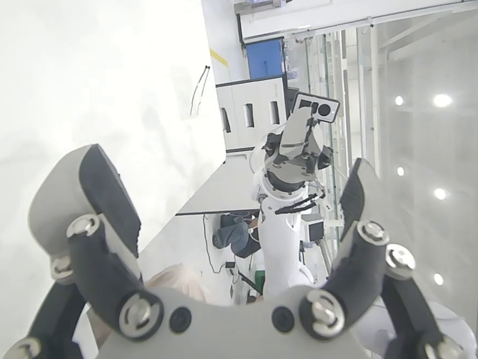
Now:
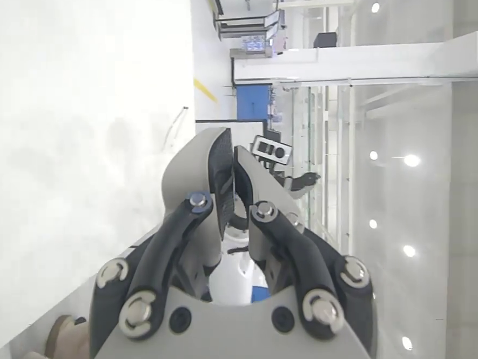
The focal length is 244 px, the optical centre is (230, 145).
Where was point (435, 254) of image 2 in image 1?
[469, 193]
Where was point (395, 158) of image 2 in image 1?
[423, 100]
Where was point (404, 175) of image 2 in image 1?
[434, 117]
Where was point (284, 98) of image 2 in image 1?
[297, 51]
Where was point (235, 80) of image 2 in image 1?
[243, 39]
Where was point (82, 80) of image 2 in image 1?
[99, 44]
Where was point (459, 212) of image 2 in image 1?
out of view
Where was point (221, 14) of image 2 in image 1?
out of view
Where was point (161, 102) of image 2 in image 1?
[181, 65]
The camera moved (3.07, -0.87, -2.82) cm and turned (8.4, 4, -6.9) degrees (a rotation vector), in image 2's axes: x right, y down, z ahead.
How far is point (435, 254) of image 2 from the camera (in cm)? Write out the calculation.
Same point in image 1: (469, 193)
Lens distortion: small
Without the rotation = (469, 193) rotated by (-8.4, -4, 6.9) degrees = (439, 255)
Disparity in x = 439 - 435 = 4 px, too small to triangulate
Estimated depth ≈ 312.8 cm
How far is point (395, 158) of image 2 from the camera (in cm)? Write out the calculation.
Same point in image 1: (423, 100)
Lens distortion: small
Without the rotation = (423, 100) rotated by (-8.4, -4, 6.9) degrees = (397, 159)
Disparity in x = 397 - 395 = 2 px, too small to triangulate
Estimated depth ≈ 380.6 cm
